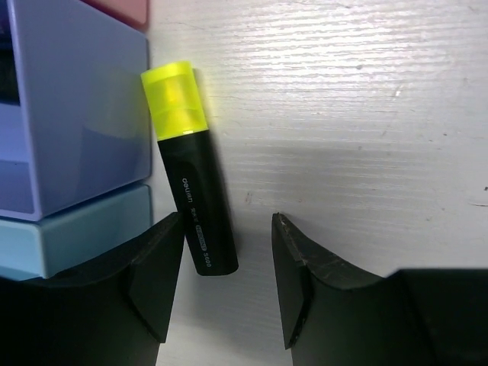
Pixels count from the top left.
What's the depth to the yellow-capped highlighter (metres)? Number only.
0.133
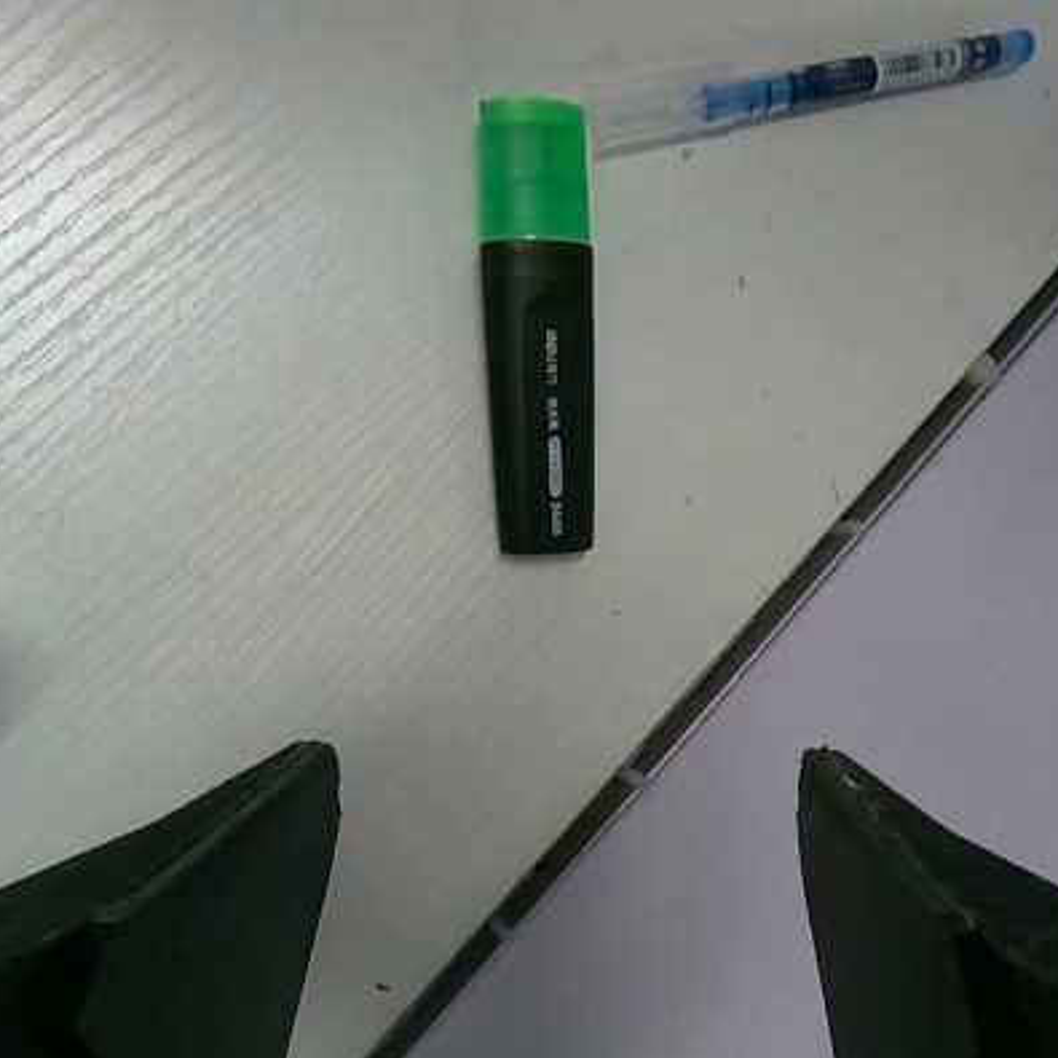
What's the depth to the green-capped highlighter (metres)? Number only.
0.241
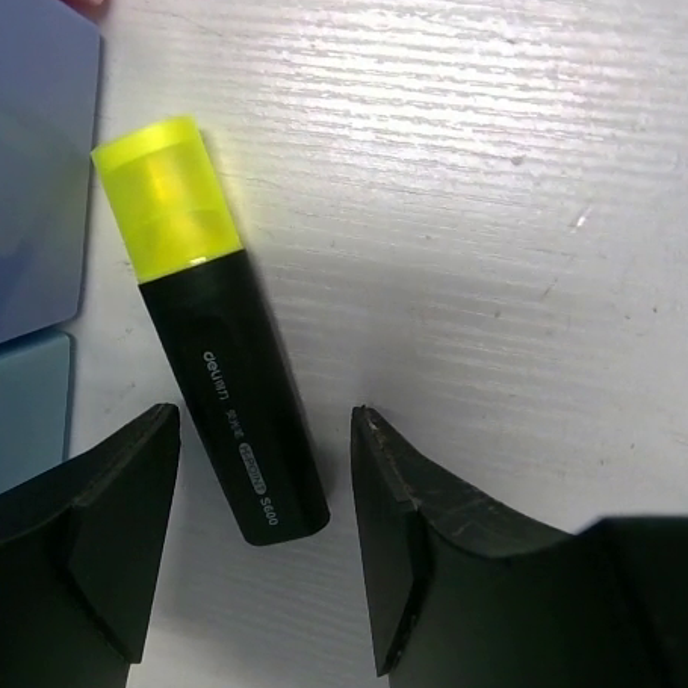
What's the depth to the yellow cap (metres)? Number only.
0.131
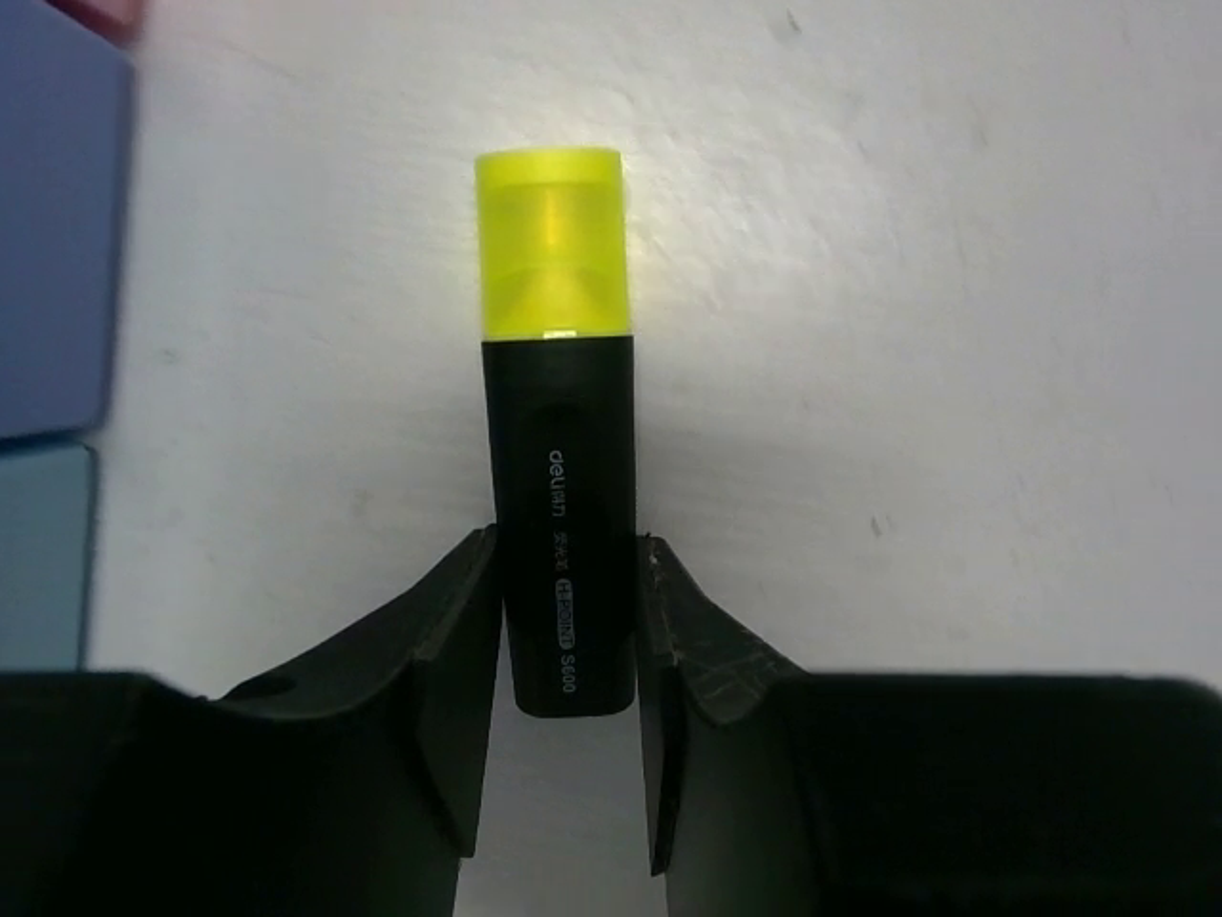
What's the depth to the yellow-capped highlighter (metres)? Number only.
0.125
